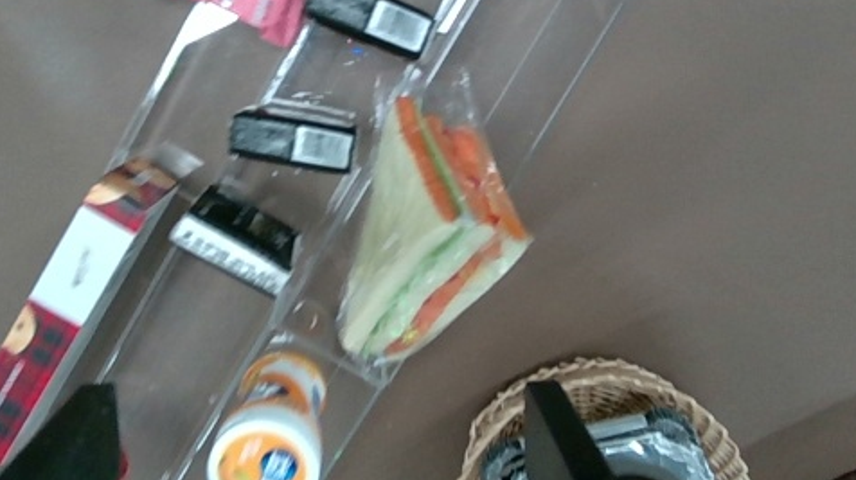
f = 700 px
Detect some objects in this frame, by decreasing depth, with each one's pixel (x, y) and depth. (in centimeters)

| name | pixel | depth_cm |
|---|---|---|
| small black box | [245, 241] | 41.7 |
| small black box | [304, 141] | 40.5 |
| wrapped sandwich | [441, 223] | 29.5 |

